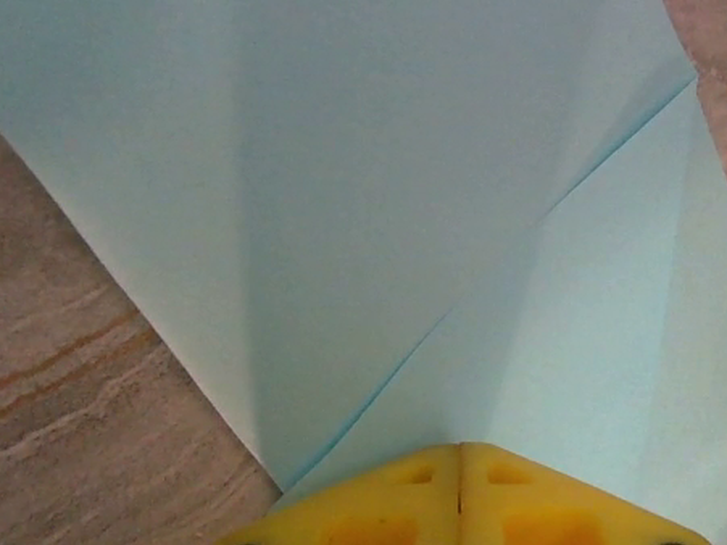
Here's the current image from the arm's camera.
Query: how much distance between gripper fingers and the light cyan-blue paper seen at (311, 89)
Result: 59 millimeters
